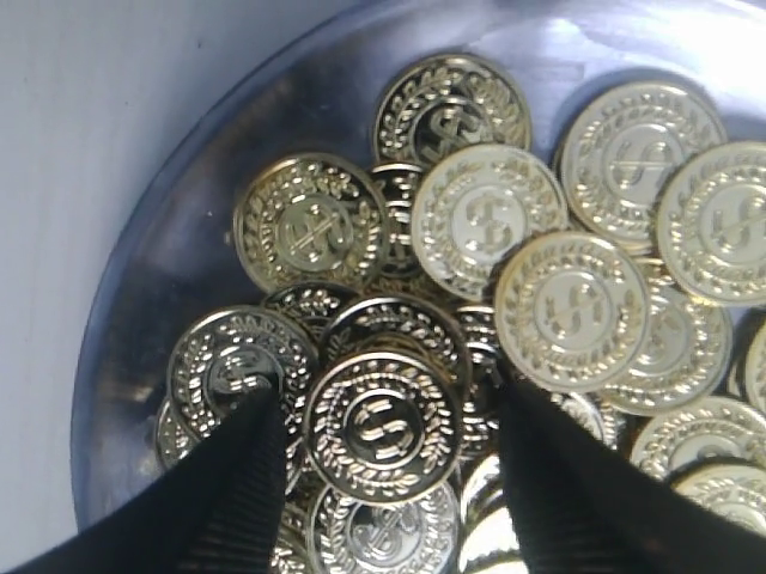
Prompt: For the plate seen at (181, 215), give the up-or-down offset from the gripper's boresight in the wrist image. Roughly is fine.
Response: up by 39 millimeters

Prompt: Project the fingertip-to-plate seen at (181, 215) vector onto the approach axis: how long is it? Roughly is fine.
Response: roughly 24 millimeters

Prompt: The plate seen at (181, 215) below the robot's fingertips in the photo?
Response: no

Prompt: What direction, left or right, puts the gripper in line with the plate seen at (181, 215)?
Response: left

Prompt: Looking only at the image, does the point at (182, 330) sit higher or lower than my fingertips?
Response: higher

